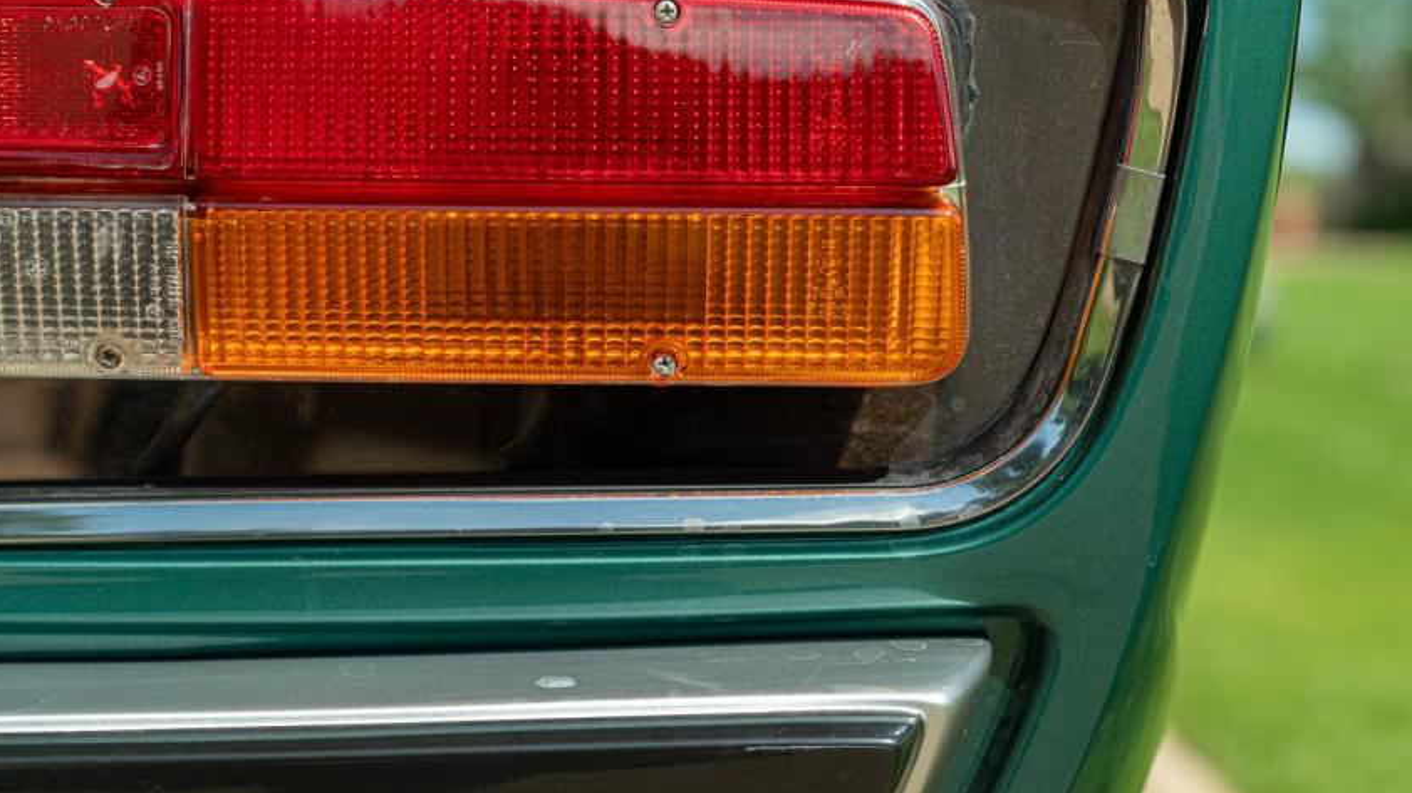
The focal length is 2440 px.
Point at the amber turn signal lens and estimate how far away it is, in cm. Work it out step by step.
Location: (577, 292)
Opposite edges: (198, 292), (965, 299)
Size in the image = sqrt((965 - 198)^2 + (299 - 292)^2) = 767 px
Physical size ≈ 20.1 cm
Depth = focal length * physical size / size in the image = 2440 * 20.1 / 767 = 63.9 cm
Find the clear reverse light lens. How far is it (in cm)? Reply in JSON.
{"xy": [9, 284], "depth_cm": 63.6}
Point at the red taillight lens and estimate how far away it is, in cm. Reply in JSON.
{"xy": [398, 170], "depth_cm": 63.6}
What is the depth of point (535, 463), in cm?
67.9
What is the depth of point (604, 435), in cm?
68.0
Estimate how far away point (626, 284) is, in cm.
64.1
